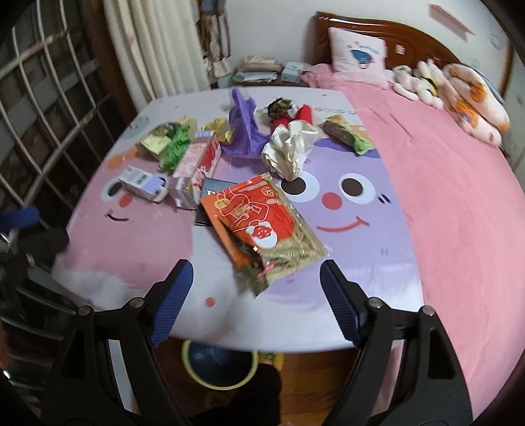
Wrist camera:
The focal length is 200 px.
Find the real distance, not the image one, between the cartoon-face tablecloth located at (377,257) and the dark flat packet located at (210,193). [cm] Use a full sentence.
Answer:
From the cartoon-face tablecloth located at (377,257) to the dark flat packet located at (210,193) it is 26.8 cm.
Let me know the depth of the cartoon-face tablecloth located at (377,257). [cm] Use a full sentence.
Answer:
Measured from the camera, the cartoon-face tablecloth located at (377,257) is 25.2 cm away.
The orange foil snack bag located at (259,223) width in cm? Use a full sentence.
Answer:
For the orange foil snack bag located at (259,223), the width is 11.5 cm.
